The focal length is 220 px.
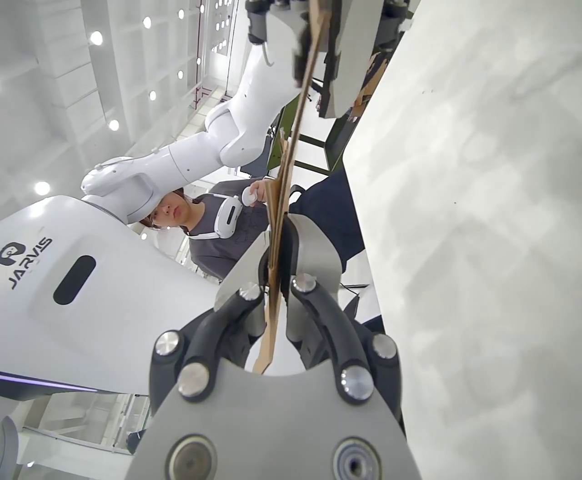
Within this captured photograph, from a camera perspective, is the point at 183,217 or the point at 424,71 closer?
the point at 424,71

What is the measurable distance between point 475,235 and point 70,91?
222.72 inches

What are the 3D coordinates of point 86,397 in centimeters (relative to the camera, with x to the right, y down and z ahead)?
(-354.9, 307.1, 348.3)

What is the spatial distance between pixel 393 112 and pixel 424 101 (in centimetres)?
8.9

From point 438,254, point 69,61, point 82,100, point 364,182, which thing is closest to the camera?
point 438,254

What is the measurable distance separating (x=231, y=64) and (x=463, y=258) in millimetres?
8049

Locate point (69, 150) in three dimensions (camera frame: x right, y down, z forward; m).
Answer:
(-3.946, -1.433, 3.733)

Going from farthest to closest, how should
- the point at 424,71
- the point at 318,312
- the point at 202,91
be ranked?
the point at 202,91 > the point at 424,71 > the point at 318,312

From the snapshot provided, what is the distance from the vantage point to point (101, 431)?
3393 mm

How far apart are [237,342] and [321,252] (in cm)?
5.0

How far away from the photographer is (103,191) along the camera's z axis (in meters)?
0.422

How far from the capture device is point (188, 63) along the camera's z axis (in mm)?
5960

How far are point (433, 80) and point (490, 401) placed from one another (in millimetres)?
426

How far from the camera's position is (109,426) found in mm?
3399

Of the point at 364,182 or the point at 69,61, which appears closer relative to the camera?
the point at 364,182

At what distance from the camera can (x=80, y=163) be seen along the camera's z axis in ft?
13.144

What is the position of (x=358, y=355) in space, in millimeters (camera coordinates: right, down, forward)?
(22, 38, 62)

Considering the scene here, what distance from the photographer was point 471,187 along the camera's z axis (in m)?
0.236

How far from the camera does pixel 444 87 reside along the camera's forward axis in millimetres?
300

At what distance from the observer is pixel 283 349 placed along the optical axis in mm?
394

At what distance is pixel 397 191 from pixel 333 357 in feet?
1.211

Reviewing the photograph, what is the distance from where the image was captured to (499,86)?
0.713 ft

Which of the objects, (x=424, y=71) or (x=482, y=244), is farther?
(x=424, y=71)
